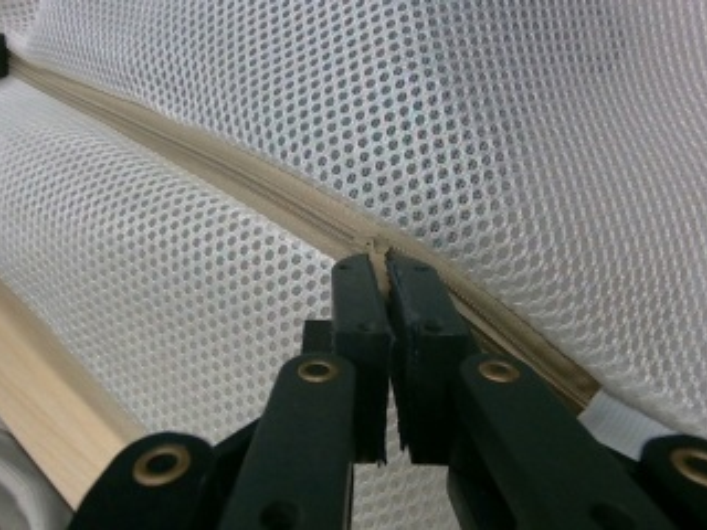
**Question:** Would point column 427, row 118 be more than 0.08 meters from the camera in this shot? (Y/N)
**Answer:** Y.

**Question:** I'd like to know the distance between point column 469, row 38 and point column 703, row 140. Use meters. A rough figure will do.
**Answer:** 0.08

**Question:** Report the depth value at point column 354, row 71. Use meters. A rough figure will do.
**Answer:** 0.14

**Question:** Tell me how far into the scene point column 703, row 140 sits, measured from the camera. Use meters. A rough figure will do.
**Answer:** 0.15

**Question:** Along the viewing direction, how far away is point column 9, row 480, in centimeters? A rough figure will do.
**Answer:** 29

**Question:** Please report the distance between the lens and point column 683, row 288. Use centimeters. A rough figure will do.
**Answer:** 12

